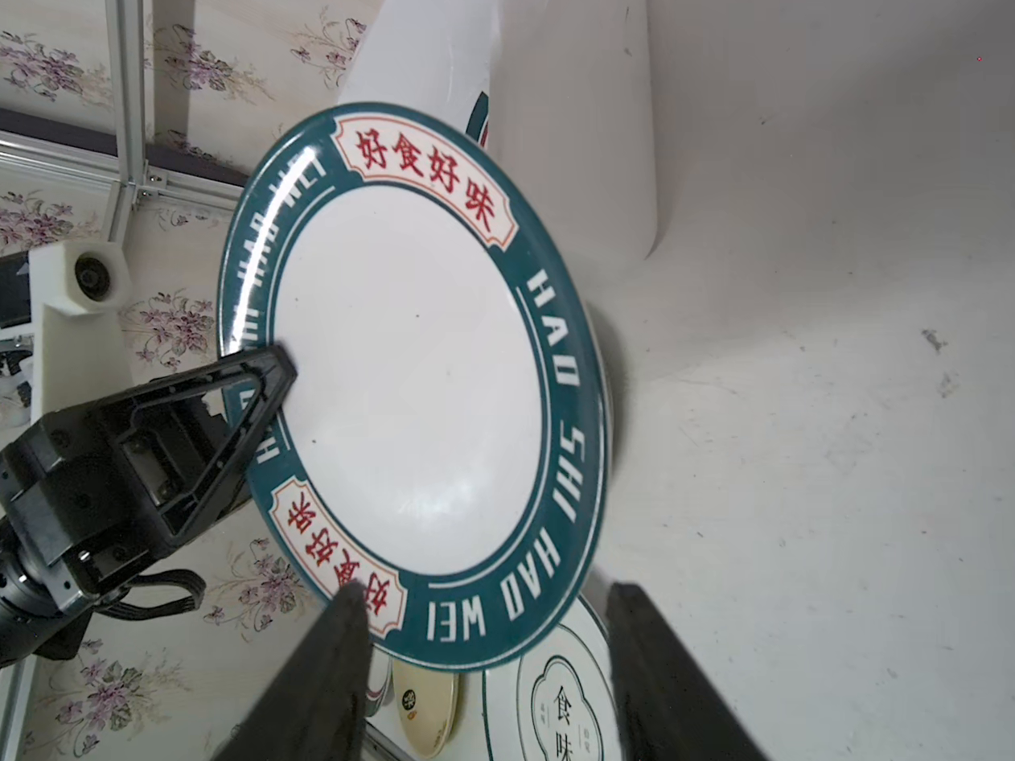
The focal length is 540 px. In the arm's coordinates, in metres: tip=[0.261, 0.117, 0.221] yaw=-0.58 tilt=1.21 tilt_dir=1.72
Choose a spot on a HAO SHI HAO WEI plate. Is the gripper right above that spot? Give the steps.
HAO SHI HAO WEI plate: pixel (431, 464)
Where the gripper would land: (1002, 550)
Offset right in the image ≈ -0.098 m
Offset up in the image ≈ 0.027 m
Image right, in the arm's axes = (cos(yaw), sin(yaw)) = (cos(-0.58), sin(-0.58)) = (0.836, -0.548)
Image up, in the arm's axes = (-sin(yaw), cos(yaw)) = (0.548, 0.836)
Move = offset right × image right + offset up × image up = -0.098 × (0.836, -0.548) + 0.027 × (0.548, 0.836) = (-0.067, 0.076) m
Goal = tip + move = (0.261, 0.117) + (-0.067, 0.076) = (0.194, 0.193) m
Distance to move = √((-0.067)² + 0.076²) = 0.101 m
Lined up (within 0.02 m)? 0.101 ≥ 0.02, so no
